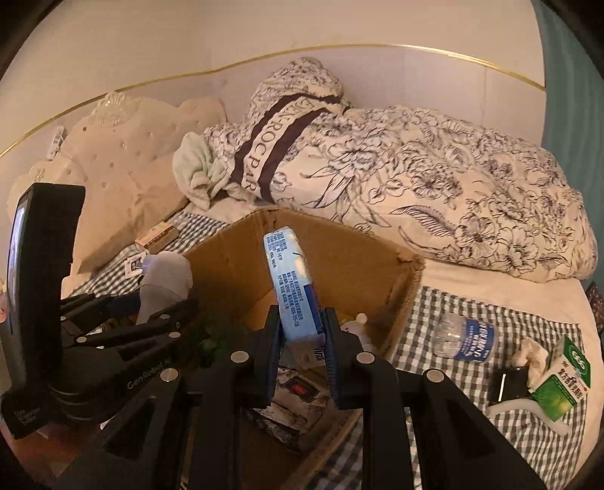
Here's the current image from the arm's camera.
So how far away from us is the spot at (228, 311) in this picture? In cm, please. roughly 32.6 centimeters
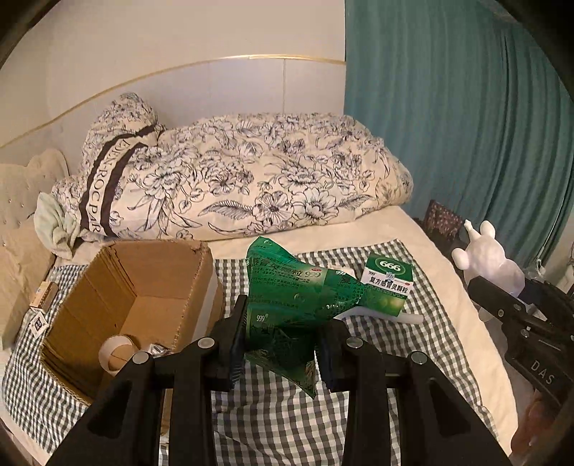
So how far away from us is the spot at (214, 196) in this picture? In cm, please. roughly 52.1 centimeters
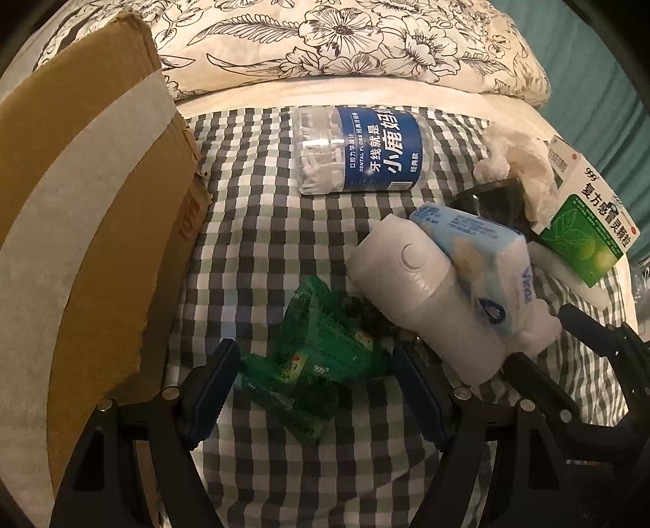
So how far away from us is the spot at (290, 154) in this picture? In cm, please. roughly 18.9 centimeters
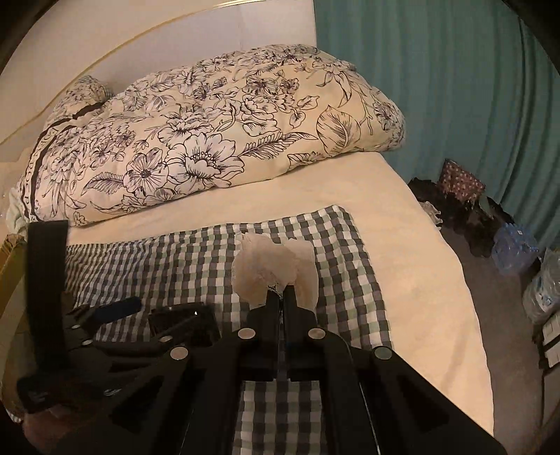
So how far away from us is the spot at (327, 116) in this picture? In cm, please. roughly 35.2 centimeters
